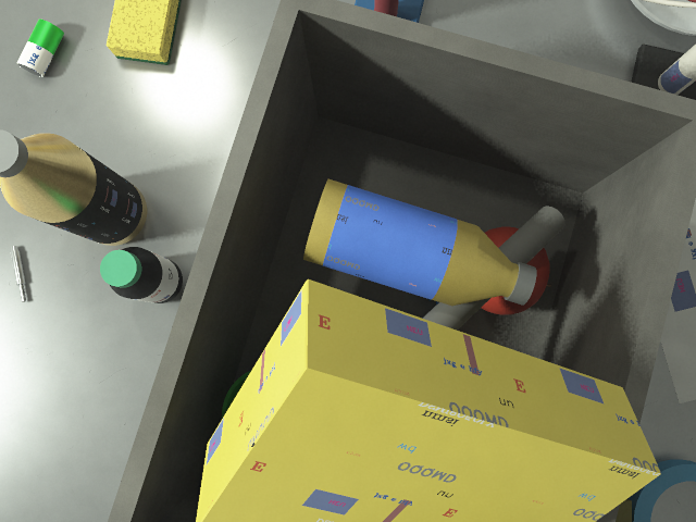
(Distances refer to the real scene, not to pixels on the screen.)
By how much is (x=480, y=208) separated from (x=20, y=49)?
0.50m

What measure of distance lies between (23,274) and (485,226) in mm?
455

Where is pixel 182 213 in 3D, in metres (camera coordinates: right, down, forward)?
(-0.165, -0.047, 0.660)

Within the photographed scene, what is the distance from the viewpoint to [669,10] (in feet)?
2.20

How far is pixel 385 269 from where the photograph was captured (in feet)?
1.54

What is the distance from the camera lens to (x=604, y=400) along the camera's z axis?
38.1 cm

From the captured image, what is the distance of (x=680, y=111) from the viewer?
43.8 centimetres

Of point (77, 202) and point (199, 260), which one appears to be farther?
point (77, 202)

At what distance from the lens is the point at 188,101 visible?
673mm

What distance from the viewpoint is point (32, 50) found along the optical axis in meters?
0.66

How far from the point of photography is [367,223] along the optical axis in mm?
462

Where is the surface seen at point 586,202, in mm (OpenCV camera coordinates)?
(226, -55, 628)

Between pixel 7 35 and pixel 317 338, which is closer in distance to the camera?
pixel 317 338

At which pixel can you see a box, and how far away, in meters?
[414, 427], 0.322 meters

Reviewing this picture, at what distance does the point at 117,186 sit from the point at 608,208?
422 mm

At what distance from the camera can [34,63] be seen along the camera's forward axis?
2.153 ft

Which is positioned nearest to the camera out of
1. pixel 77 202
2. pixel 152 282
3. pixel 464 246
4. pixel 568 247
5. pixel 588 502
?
pixel 588 502

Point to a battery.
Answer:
[40, 48]

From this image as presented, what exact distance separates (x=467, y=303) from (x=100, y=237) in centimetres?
33.9

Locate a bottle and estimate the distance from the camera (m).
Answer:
(411, 249), 0.462 m
